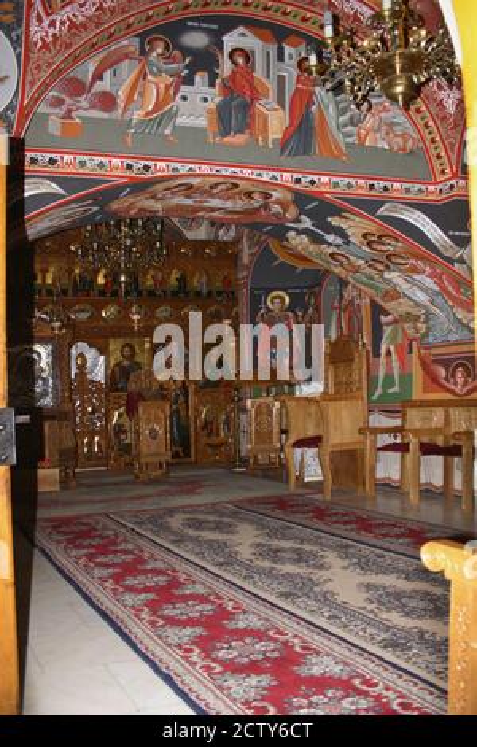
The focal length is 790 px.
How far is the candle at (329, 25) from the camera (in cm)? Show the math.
Edges: (328, 11), (328, 39)
Actual size ≈ 16.9 cm
Apparent size = 39 - 11 = 28 px
Distance from the camera = focal length × actual size / apparent size = 790 × 16.9 / 28 = 476.8 cm
